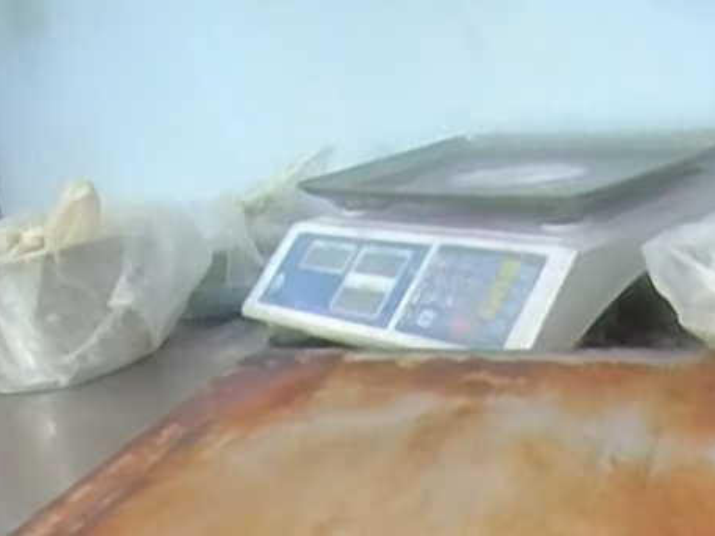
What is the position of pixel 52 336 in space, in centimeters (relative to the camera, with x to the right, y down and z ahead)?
(-26.5, 5.9, 84.3)

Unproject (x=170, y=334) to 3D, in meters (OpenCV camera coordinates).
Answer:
(-0.179, 0.064, 0.924)

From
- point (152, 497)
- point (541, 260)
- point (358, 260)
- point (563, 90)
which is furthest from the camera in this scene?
point (563, 90)

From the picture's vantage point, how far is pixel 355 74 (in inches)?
41.51

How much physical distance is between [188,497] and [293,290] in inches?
15.58

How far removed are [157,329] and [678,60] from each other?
0.823m

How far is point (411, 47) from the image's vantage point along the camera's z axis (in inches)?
43.77

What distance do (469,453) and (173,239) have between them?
0.509m

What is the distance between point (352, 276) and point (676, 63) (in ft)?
2.448

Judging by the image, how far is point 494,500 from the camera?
411 millimetres

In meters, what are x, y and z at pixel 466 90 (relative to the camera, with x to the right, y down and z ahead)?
(0.136, -0.222, 1.201)

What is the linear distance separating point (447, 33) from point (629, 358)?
2.180 feet

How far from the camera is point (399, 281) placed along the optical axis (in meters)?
0.741

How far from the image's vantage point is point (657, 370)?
0.519 m

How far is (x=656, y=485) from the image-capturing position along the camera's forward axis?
1.334 ft

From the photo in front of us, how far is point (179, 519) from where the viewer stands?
1.501 ft

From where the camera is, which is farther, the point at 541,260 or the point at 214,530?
the point at 541,260

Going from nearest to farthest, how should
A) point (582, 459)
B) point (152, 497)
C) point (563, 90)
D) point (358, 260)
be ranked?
point (582, 459) < point (152, 497) < point (358, 260) < point (563, 90)

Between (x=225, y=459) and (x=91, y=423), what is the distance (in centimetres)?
36.8

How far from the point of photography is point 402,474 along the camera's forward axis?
453mm

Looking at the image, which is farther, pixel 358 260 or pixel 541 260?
pixel 358 260

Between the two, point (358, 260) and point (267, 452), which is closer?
point (267, 452)

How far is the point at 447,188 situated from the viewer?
2.765ft
